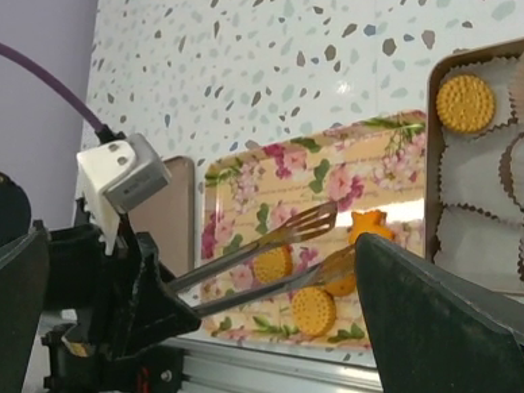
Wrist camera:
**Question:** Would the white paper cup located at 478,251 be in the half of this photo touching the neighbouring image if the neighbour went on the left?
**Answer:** no

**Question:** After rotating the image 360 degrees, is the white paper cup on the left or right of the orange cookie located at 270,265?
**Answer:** right

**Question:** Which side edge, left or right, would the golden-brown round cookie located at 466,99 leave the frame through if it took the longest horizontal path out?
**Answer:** left

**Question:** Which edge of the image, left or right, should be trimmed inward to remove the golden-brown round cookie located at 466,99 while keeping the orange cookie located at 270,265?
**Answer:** right

